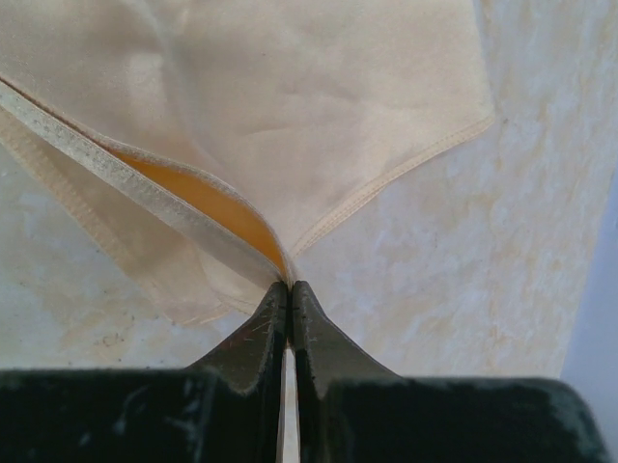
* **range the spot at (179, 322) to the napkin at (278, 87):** 127 mm
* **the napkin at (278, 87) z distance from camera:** 202 mm
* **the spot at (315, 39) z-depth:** 203 mm
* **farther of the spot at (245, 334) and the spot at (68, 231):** the spot at (68, 231)
